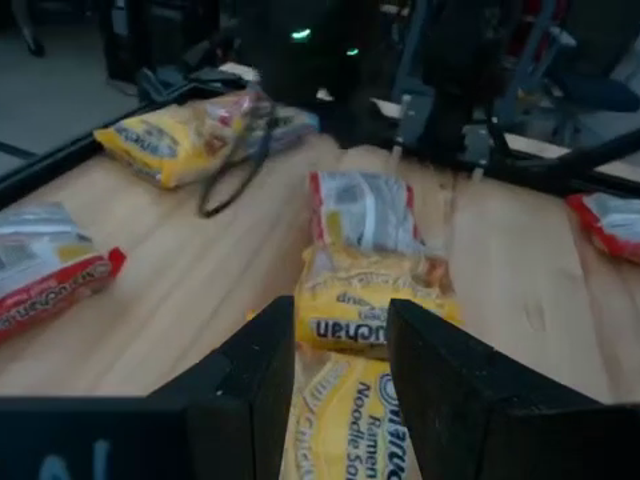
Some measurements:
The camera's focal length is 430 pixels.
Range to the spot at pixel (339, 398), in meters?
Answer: Roughly 0.234 m
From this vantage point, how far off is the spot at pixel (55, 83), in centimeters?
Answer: Roughly 264.7 cm
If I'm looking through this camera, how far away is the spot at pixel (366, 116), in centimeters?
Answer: Roughly 61.8 cm
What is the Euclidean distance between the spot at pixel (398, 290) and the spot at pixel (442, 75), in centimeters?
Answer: Roughly 32.6 cm
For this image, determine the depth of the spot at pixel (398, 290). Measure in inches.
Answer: Roughly 12.3 in
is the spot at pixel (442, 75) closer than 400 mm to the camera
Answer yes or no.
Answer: No
